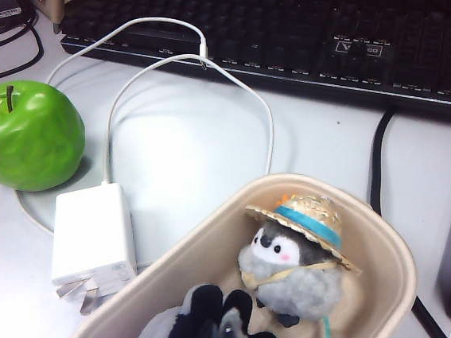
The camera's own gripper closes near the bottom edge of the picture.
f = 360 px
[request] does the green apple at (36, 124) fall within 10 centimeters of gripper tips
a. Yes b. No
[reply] b
